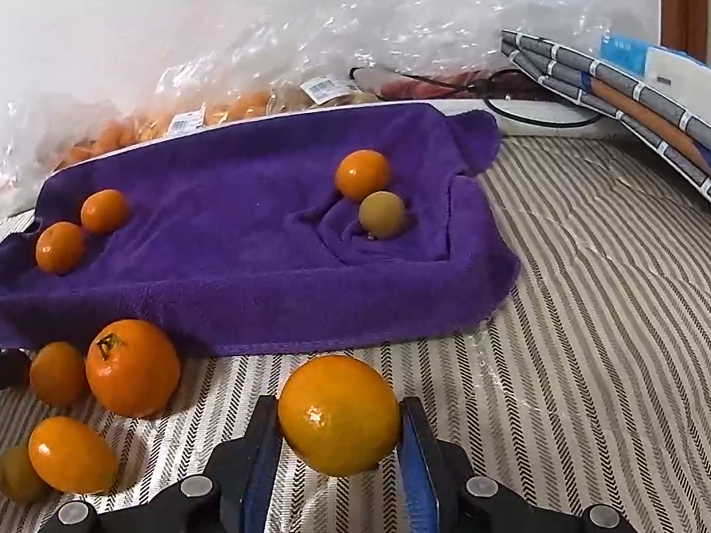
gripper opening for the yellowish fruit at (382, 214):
2.5 cm.
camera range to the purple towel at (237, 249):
23.7 cm.
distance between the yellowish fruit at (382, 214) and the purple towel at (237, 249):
8.7 cm.
